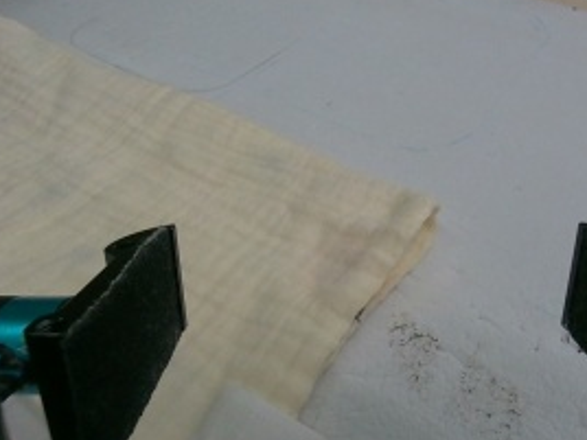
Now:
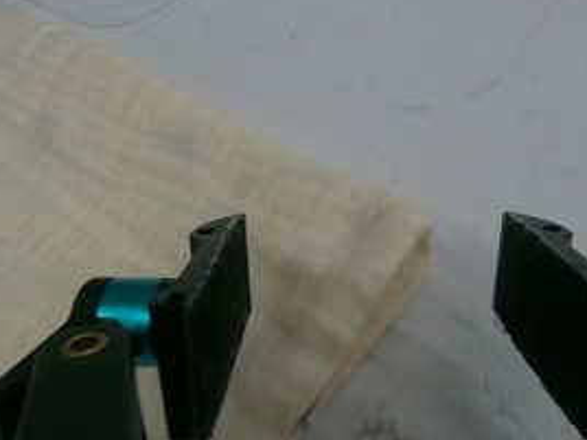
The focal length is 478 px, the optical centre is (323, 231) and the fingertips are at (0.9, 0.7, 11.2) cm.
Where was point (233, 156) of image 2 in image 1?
[307, 169]
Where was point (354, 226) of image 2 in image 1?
[390, 209]
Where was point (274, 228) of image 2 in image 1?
[339, 208]
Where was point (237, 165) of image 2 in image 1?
[311, 173]
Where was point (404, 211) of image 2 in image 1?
[422, 196]
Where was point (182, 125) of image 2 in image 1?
[270, 151]
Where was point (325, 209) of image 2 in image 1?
[372, 199]
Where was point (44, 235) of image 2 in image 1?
[170, 212]
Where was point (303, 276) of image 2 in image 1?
[360, 234]
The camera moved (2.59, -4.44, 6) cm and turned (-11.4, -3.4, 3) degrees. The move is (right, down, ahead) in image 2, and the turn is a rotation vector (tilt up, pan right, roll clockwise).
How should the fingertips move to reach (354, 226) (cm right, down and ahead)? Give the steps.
Same point in image 1: (390, 209)
Lens distortion: small
Without the rotation = (390, 209) rotated by (11.4, 3.4, -3) degrees = (418, 106)
Parallax in y = 106 − 226 = -120 px
Pixels from centre = 106 − 231 = -125 px
Depth = (focal length × move down − pixels from centre × move ahead) ÷ parallax = (478 × (-4.44) − (-125) × 6) ÷ (-120) = (-2122.32 − (-750)) ÷ (-120) = -1372.32 ÷ (-120) = 11.4 cm
Right of the camera = (x − centre x) × depth ÷ focal length = (354 − 323) × 11.4 ÷ 478 = 0.7 cm
Down from the camera = (y − centre y) × depth ÷ focal length = (226 − 231) × 11.4 ÷ 478 = -0.1 cm
From the fingertips = (right, down, depth) − fingertips = (0.7, -0.1, 11.4) − (0.9, 0.7, 11.2) = (-0.2, -0.8, 0.2) cm
Would closing now pinch that exact spot? yes
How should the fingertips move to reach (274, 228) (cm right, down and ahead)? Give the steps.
Same point in image 1: (339, 208)
Lens distortion: small
Without the rotation = (339, 208) rotated by (11.4, 3.4, -3) degrees = (365, 109)
Parallax in y = 109 − 228 = -119 px
Pixels from centre = 109 − 231 = -122 px
Depth = (focal length × move down − pixels from centre × move ahead) ÷ parallax = (478 × (-4.44) − (-122) × 6) ÷ (-119) = (-2122.32 − (-732)) ÷ (-119) = -1390.32 ÷ (-119) = 11.7 cm
Right of the camera = (x − centre x) × depth ÷ focal length = (274 − 323) × 11.7 ÷ 478 = -1.2 cm
Down from the camera = (y − centre y) × depth ÷ focal length = (228 − 231) × 11.7 ÷ 478 = -0.1 cm
From the fingertips = (right, down, depth) − fingertips = (-1.2, -0.1, 11.7) − (0.9, 0.7, 11.2) = (-2.1, -0.8, 0.5) cm
Would closing now pinch that exact spot? maybe
